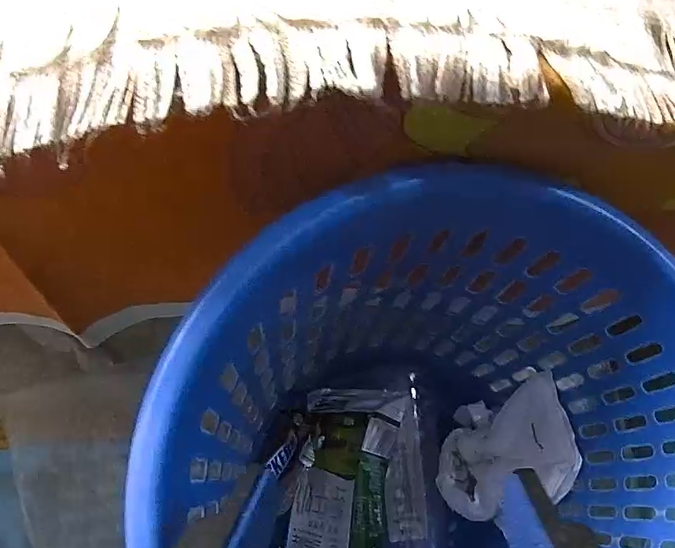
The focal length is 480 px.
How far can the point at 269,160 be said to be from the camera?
0.140 metres

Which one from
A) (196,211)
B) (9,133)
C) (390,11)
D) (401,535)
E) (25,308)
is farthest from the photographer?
(401,535)

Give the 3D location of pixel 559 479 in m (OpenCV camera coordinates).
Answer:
(0.136, 0.123, 0.256)

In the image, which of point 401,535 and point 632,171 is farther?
point 401,535

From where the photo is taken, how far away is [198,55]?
4.20 inches

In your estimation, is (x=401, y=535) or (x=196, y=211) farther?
(x=401, y=535)

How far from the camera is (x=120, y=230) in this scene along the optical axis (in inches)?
6.33

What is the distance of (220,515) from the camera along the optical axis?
0.293ft

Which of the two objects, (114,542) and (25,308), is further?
(114,542)

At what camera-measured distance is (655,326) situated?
19.0 cm

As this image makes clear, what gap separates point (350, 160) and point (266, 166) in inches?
1.04

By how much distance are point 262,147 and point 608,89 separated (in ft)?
0.356

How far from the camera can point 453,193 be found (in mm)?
166

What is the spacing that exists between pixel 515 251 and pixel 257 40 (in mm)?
148

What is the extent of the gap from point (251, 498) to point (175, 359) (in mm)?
49

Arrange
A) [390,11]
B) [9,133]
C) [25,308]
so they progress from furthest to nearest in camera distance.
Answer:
1. [25,308]
2. [390,11]
3. [9,133]

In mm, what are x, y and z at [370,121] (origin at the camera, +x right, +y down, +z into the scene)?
(8, -42, 128)

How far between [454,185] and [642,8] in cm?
11.4

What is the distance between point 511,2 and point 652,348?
0.169m

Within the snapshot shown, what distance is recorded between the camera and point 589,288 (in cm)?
20.8

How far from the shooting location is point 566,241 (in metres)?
0.191

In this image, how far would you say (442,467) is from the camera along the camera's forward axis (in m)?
0.320

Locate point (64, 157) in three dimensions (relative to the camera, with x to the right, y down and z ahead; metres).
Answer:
(-0.067, -0.031, 0.104)
